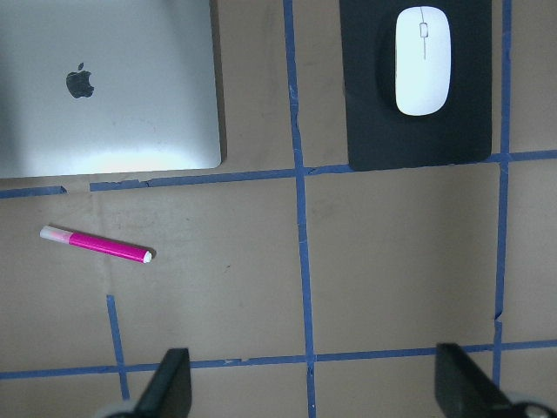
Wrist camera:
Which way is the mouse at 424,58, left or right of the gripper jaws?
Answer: right
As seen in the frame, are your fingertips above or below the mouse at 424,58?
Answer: below
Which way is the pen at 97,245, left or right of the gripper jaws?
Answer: left
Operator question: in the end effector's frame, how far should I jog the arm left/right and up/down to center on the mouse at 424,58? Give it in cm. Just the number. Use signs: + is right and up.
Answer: 13.9, 18.5
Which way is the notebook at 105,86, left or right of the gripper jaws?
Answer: left
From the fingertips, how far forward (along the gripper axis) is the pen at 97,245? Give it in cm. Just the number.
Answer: 32.6
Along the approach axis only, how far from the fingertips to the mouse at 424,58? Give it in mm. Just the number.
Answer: 289
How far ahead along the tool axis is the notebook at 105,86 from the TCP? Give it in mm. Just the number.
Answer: 314
